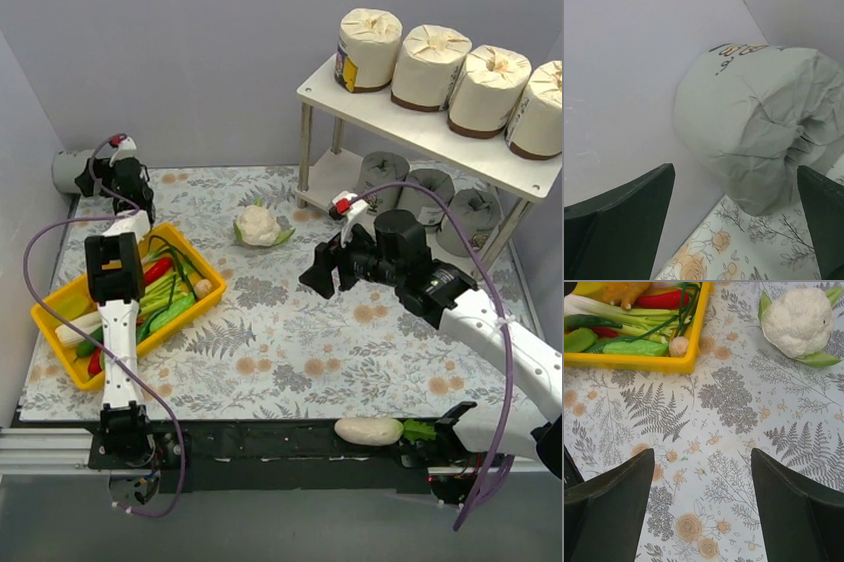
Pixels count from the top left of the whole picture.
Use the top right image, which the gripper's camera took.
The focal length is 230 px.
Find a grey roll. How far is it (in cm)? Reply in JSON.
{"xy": [759, 122], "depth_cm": 12.1}
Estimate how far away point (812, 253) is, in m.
0.156
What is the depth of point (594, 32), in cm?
15.7
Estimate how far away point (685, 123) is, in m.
0.176
